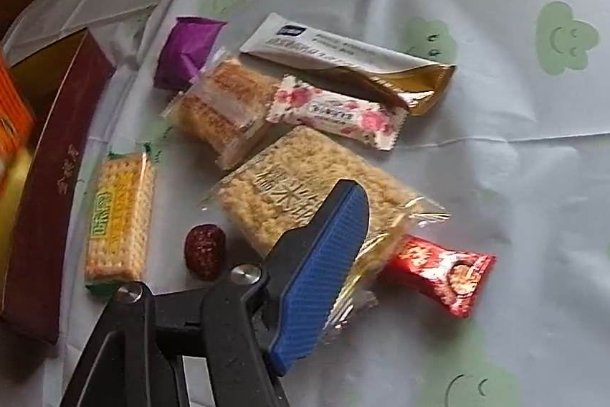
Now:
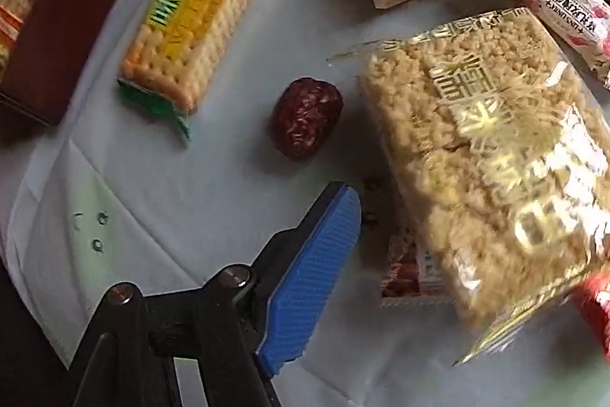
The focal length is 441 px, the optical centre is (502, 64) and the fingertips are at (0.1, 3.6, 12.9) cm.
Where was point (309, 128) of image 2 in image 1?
[207, 252]
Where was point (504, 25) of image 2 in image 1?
[291, 140]
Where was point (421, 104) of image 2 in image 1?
[253, 200]
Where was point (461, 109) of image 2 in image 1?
[275, 193]
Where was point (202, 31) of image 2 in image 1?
[128, 228]
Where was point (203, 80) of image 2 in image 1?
[140, 260]
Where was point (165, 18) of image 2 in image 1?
[102, 230]
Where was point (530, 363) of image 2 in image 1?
[411, 348]
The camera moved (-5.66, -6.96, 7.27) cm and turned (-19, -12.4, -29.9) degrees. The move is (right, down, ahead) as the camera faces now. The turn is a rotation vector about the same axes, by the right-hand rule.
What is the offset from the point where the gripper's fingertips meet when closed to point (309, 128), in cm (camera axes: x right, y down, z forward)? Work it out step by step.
In image 1: (207, 252)
Lens distortion: significant, but it mostly cancels in the depth
With the camera's turn undone = (207, 252) rotated by (19, 12.4, 29.9) degrees = (322, -33)
Disparity in y = -33 - 128 = -161 px
Pixels from centre = -33 - 64 = -97 px
Depth = (focal length * move down - pixels from centre * move ahead) / disparity = (441 * (-6.96) - (-97) * 7.27) / (-161) = (-3069.36 - (-705.19)) / (-161) = -2364.17 / (-161) = 14.7 cm
Right of the camera ~ -7.0 cm
Down from the camera ~ 2.3 cm
From the fingertips = (right, down, depth) - fingertips = (-7.0, 2.3, 14.7) - (0.1, 3.6, 12.9) = (-7.1, -1.3, 1.8) cm
Between the fingers? no
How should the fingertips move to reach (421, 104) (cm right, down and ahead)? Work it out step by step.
In image 1: (253, 200)
Lens distortion: significant, but it mostly cancels in the depth
With the camera's turn undone = (253, 200) rotated by (19, 12.4, 29.9) degrees = (369, -54)
Disparity in y = -54 - 104 = -158 px
Pixels from centre = -54 - 64 = -118 px
Depth = (focal length * move down - pixels from centre * move ahead) / disparity = (441 * (-6.96) - (-118) * 7.27) / (-158) = (-3069.36 - (-857.86)) / (-158) = -2211.5 / (-158) = 14.0 cm
Right of the camera = (x - centre x) * depth / focal length = (421 - 502) * 14.0 / 441 = -2.6 cm
Down from the camera = (y - centre y) * depth / focal length = (104 - 64) * 14.0 / 441 = 1.3 cm
From the fingertips = (right, down, depth) - fingertips = (-2.6, 1.3, 14.0) - (0.1, 3.6, 12.9) = (-2.7, -2.3, 1.1) cm
Between the fingers? no
